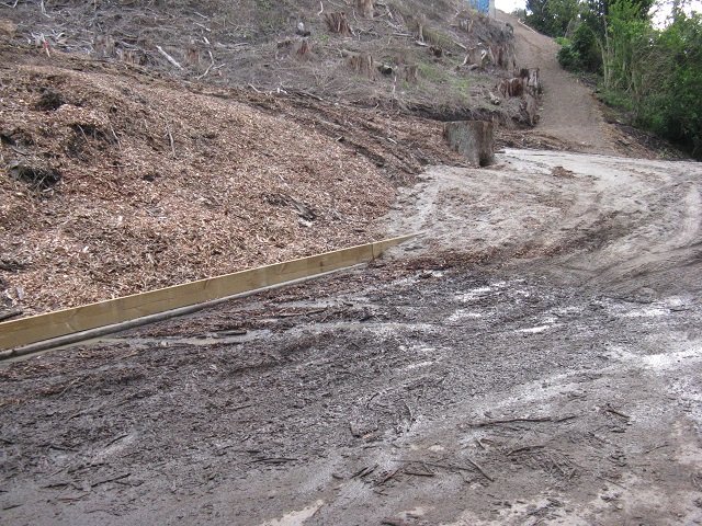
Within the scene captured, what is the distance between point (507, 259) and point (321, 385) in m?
4.63

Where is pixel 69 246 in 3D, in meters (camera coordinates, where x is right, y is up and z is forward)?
(-3.36, 0.20, 6.92)

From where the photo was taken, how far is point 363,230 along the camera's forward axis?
9.70m

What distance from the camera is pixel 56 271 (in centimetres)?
650

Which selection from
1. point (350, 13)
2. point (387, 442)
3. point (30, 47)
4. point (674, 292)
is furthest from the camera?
point (350, 13)

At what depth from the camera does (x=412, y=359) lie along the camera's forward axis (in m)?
5.11

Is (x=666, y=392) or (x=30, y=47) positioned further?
(x=30, y=47)

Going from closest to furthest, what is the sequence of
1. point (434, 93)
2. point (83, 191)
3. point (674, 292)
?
point (674, 292), point (83, 191), point (434, 93)

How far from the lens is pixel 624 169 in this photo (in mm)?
13883

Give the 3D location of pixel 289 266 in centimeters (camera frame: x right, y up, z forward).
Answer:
(-81, -5, 754)

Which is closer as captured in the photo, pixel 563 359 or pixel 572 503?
pixel 572 503

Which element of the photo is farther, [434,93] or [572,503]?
[434,93]

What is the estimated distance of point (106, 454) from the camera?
12.3 feet

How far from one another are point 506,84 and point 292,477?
23.7 meters

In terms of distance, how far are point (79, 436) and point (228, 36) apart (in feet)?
60.9

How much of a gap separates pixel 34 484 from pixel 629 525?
3385mm

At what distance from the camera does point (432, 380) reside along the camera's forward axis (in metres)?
4.70

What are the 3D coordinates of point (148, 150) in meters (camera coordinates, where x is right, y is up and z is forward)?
(-3.36, 1.86, 9.61)

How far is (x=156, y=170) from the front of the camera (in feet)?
30.1

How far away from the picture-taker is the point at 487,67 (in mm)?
27141

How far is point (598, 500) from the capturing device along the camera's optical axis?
324 cm

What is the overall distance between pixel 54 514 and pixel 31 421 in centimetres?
116

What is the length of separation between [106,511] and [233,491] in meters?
0.69
